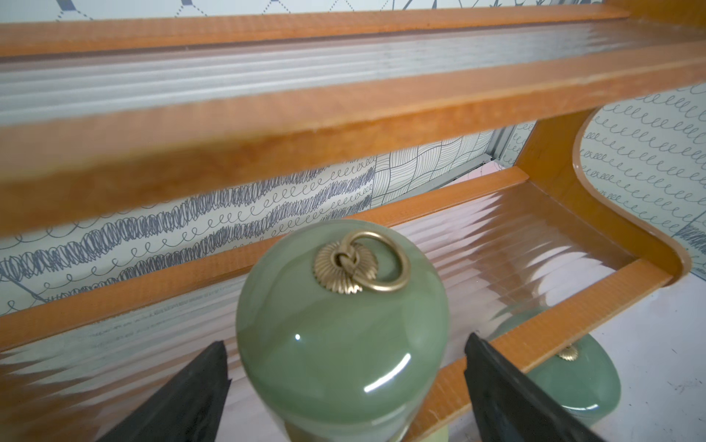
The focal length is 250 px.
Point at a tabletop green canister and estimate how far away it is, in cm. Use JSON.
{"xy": [342, 316], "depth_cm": 7.2}
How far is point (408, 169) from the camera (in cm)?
47.1
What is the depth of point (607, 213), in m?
0.214
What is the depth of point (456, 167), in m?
0.574
